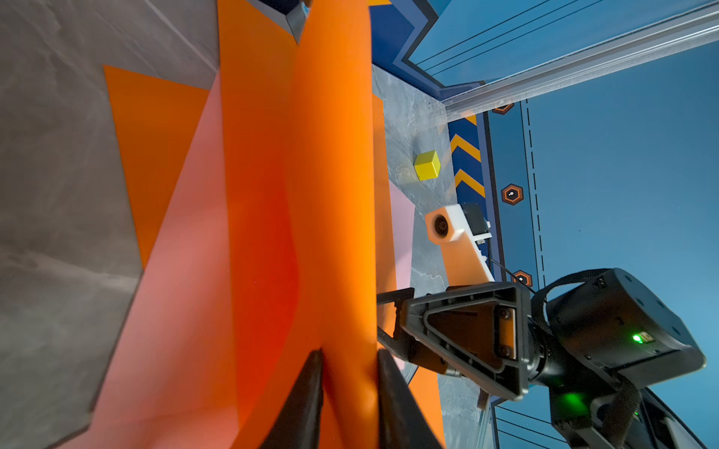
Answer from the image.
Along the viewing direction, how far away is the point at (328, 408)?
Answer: 8.3 centimetres
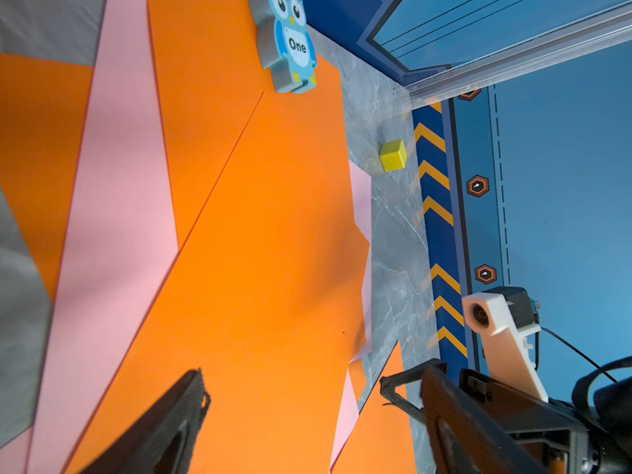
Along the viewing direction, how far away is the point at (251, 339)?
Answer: 17.7 centimetres
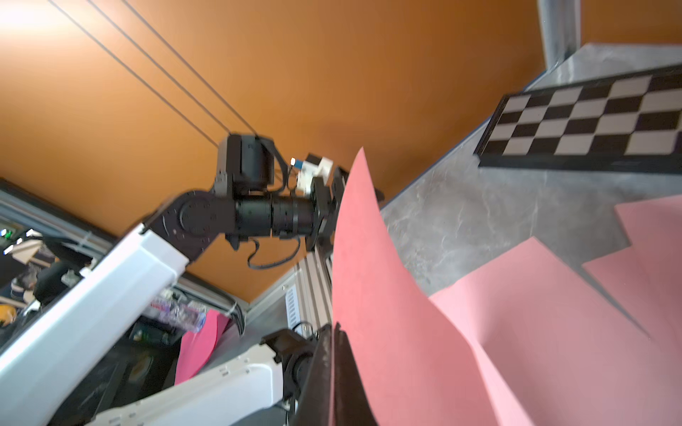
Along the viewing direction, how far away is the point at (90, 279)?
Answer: 20.1 centimetres
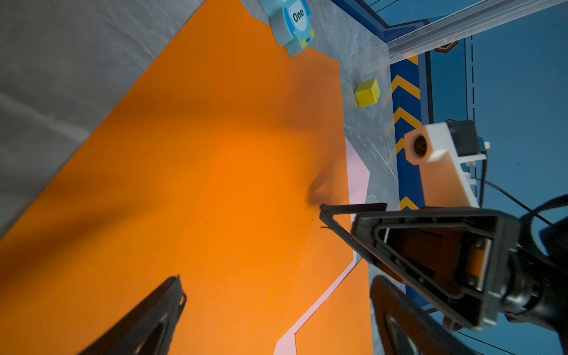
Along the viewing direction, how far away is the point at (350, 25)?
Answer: 34.1 centimetres
